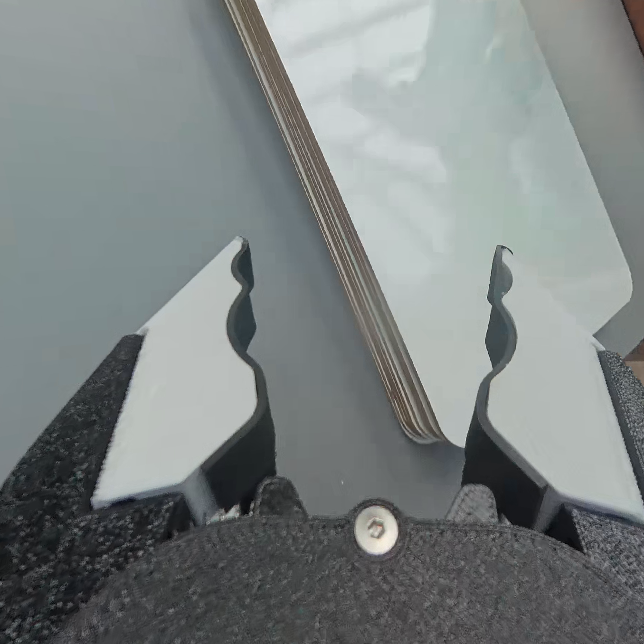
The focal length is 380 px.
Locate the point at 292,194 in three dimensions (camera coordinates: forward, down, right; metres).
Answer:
(0.211, -0.073, -0.015)

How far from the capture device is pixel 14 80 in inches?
6.62

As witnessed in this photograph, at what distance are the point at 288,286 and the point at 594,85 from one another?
1.357ft

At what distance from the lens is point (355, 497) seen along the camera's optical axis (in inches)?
8.27

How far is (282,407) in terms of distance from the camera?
20.0 centimetres

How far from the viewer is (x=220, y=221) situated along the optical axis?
195mm

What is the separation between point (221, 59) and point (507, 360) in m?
0.215

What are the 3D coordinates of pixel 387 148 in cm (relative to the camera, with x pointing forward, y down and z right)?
(20.1, -9.8, 3.8)

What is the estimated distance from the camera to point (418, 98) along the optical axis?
21.4 centimetres

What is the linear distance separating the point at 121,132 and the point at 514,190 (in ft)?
0.756

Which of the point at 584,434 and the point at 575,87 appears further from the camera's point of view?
the point at 575,87

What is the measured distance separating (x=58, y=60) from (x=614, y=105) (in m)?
0.495

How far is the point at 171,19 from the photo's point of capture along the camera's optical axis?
194mm

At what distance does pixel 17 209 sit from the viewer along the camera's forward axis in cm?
16.6

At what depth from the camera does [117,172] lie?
0.591 ft

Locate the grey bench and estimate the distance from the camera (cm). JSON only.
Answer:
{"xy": [63, 74], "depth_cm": 17.5}

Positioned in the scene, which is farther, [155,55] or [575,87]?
[575,87]
